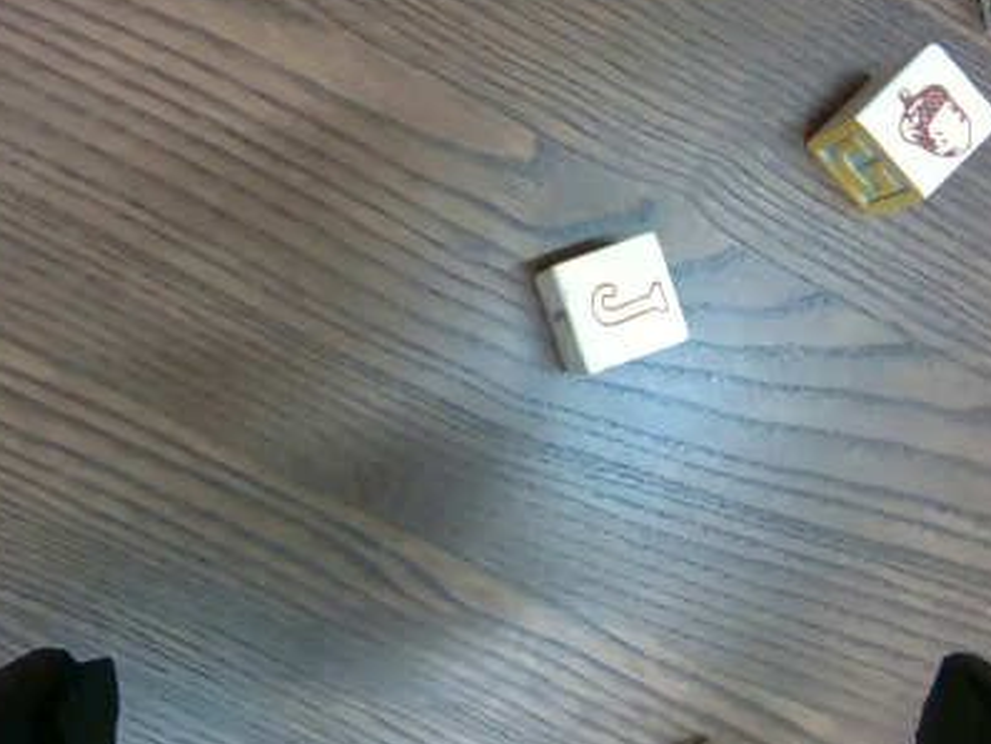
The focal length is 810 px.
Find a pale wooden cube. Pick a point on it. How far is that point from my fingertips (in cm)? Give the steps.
Where the fingertips would meet: pixel (479, 700), depth ≈ 9.5 cm
Pale wooden cube: pixel (909, 128), depth ≈ 21.7 cm
Forward = object depth - fingertip depth = 21.7 - 9.5 = 12.2 cm
Right of the fingertips ≈ 11.5 cm
Down from the fingertips ≈ -11.1 cm
Distance = √(forward² + right² + down²) = √(12.2² + 11.5² + (-11.1)²) = 20.1 cm
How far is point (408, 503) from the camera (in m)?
0.24
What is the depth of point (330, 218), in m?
0.23
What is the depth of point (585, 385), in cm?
24.4
